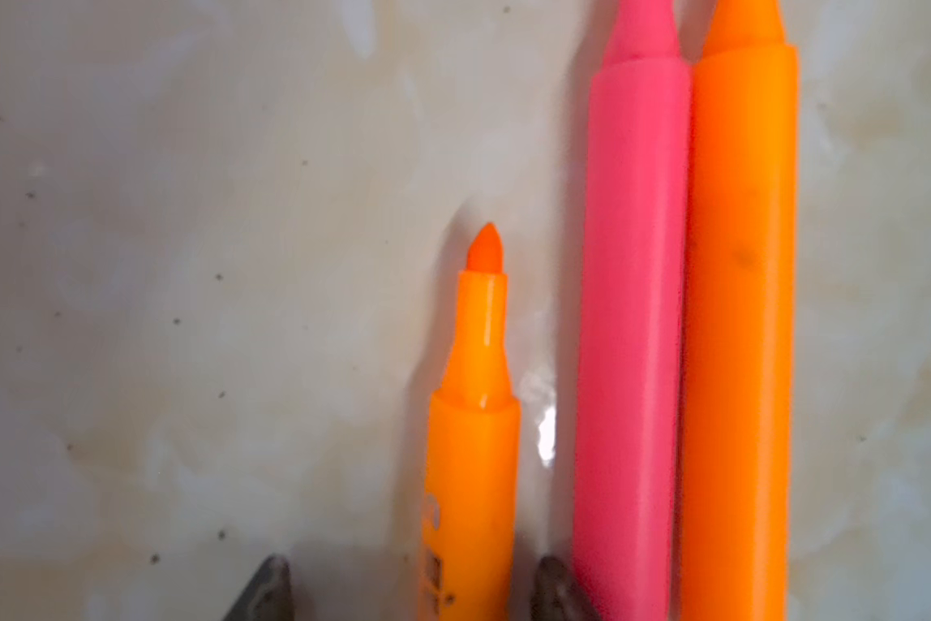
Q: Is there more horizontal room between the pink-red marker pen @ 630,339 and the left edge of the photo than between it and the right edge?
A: Yes
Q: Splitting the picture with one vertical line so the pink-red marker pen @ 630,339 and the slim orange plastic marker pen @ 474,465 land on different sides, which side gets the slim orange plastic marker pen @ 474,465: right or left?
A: Left
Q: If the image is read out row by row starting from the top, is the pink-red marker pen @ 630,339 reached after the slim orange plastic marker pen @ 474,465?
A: No
